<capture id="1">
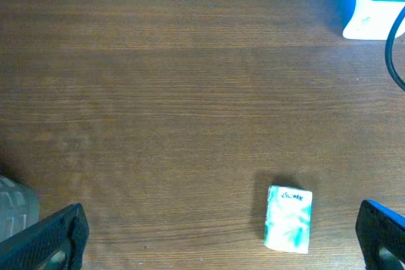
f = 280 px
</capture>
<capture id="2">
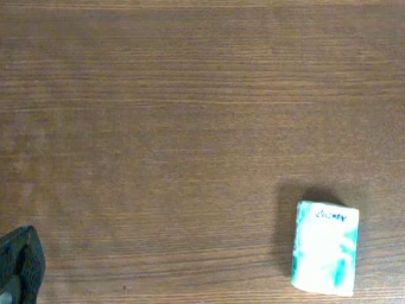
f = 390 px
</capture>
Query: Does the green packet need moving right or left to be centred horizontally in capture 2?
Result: left
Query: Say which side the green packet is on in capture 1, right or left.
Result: right
